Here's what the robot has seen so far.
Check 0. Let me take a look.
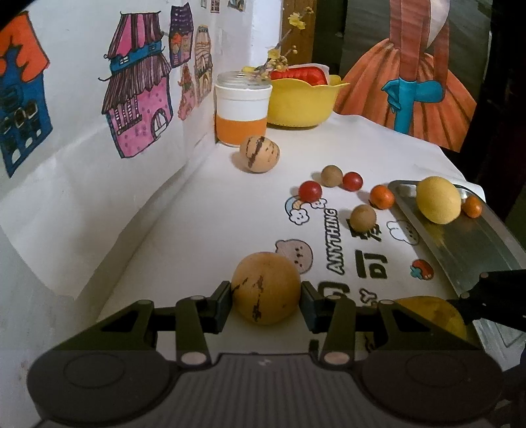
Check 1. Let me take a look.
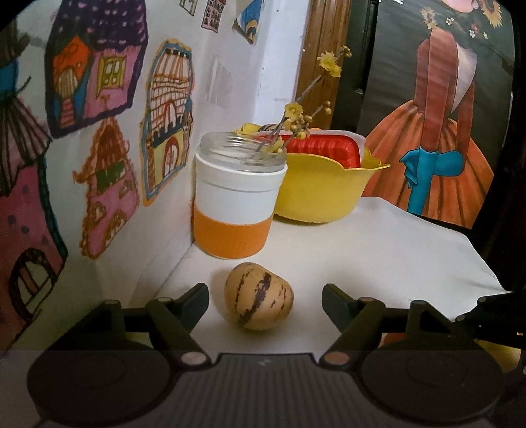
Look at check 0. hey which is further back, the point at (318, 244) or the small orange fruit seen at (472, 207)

small orange fruit seen at (472, 207)

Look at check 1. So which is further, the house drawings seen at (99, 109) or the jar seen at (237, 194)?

jar

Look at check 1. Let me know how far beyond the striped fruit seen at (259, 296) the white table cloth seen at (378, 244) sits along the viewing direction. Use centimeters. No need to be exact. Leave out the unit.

17

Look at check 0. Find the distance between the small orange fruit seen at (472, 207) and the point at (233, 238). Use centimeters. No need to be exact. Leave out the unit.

33

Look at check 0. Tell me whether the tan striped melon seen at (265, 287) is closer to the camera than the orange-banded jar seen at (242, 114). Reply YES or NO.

YES

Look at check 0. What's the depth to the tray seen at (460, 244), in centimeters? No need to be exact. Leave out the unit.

22

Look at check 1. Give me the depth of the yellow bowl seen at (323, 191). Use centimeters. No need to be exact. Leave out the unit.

26

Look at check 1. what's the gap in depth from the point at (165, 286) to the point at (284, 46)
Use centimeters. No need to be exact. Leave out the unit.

17

